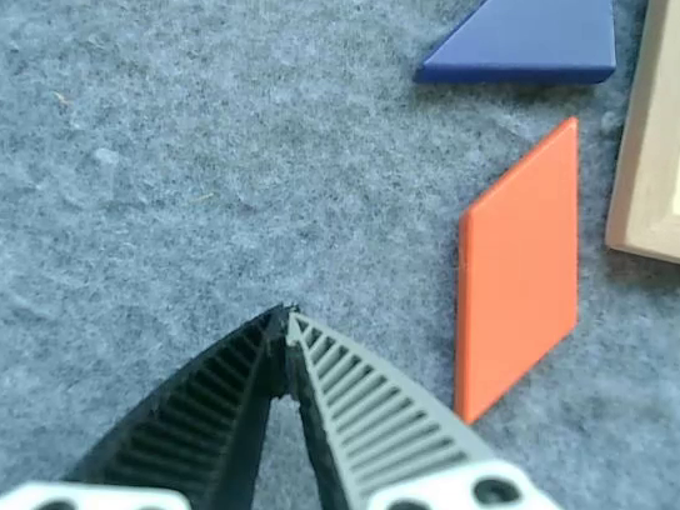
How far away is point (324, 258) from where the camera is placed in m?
0.135

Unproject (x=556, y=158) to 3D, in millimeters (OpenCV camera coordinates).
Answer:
(50, -22, 131)

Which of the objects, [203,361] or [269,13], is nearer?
[203,361]

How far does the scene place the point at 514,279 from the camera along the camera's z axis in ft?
0.422

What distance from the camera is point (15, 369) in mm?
130

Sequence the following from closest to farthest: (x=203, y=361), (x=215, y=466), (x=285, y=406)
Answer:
1. (x=215, y=466)
2. (x=203, y=361)
3. (x=285, y=406)

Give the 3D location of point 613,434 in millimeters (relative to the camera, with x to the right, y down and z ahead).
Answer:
(64, 42, 136)

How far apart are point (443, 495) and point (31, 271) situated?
0.107m

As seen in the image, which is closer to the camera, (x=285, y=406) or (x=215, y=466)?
(x=215, y=466)

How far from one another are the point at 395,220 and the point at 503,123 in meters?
0.036

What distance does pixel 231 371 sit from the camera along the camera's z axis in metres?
0.105

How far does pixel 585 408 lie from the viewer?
13.6 cm

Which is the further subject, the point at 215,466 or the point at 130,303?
the point at 130,303

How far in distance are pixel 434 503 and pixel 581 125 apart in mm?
103

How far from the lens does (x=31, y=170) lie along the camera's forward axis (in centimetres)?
13.3

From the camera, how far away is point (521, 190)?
130 mm

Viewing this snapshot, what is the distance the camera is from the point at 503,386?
0.128 m

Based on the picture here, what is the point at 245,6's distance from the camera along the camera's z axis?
0.138 m

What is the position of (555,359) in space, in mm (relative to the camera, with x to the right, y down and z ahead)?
(51, 25, 136)

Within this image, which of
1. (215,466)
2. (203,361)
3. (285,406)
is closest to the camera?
(215,466)

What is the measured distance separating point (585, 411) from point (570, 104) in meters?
0.074

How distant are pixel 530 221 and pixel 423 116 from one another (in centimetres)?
3.6

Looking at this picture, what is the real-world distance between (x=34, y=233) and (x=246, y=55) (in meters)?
0.067
